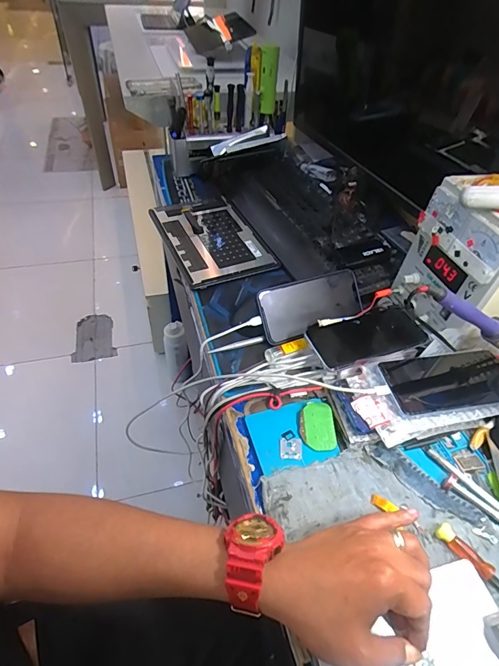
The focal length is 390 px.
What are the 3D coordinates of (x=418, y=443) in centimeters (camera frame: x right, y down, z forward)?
(19.6, 12.9, 45.4)

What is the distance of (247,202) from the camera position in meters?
0.846

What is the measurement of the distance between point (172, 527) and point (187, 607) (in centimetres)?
24.9

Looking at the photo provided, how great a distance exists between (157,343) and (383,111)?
1063mm

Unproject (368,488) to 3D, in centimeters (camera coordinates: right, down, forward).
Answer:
(12.7, 16.7, 41.7)

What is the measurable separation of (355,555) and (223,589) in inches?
4.30

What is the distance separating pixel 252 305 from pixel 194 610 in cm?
41.3

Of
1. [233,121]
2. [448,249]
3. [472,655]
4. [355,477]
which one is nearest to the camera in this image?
[472,655]

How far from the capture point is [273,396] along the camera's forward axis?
1.593 ft

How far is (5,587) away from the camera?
32.6 cm

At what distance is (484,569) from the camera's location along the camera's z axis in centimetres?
36.5

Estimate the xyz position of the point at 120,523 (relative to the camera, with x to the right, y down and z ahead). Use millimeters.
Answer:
(-113, 166, 341)

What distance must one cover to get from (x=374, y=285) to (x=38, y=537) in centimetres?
53.6

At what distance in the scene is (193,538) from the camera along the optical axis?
1.098 ft

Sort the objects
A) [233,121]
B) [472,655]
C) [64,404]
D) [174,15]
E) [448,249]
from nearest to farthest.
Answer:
[472,655] < [448,249] < [233,121] < [64,404] < [174,15]

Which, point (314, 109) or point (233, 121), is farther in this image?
point (314, 109)

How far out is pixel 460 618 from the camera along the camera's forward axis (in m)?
0.333

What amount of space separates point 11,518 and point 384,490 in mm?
356

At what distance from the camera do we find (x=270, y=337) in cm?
54.7

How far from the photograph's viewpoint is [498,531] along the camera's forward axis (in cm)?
38.9

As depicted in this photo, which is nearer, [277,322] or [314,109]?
[277,322]

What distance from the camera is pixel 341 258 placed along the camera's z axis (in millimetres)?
634

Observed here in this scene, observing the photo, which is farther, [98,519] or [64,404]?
[64,404]
